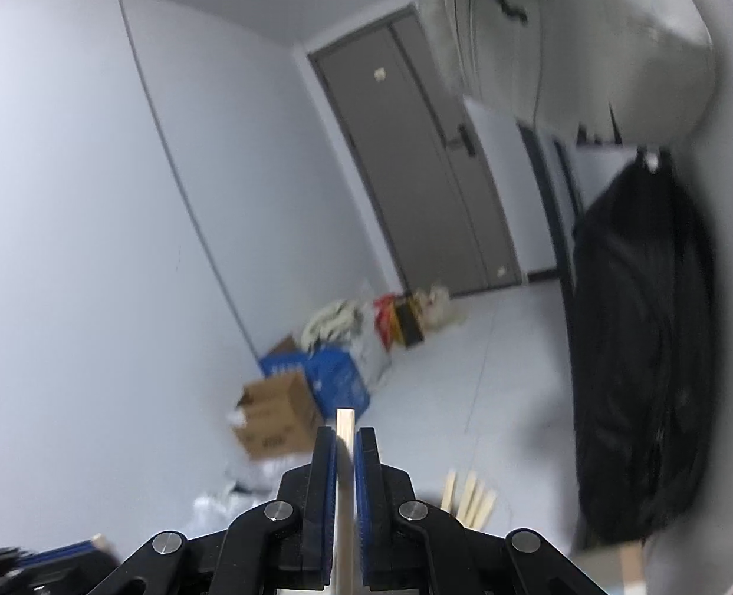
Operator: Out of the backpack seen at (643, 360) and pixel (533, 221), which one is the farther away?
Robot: Pixel (533, 221).
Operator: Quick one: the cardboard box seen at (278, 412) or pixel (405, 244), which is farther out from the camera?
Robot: Pixel (405, 244).
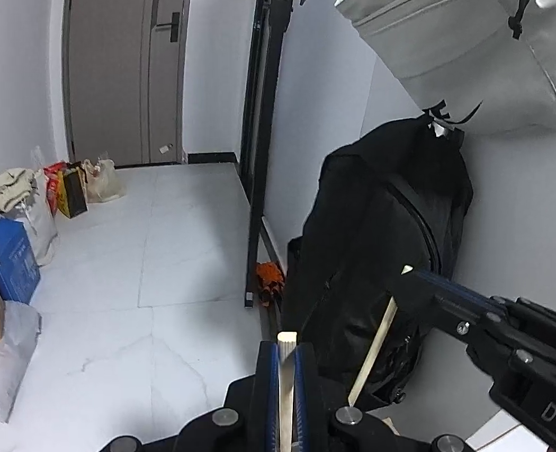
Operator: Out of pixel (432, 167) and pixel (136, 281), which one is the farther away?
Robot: Pixel (136, 281).
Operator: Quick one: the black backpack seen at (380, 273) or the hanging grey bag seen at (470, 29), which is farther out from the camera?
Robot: The black backpack.
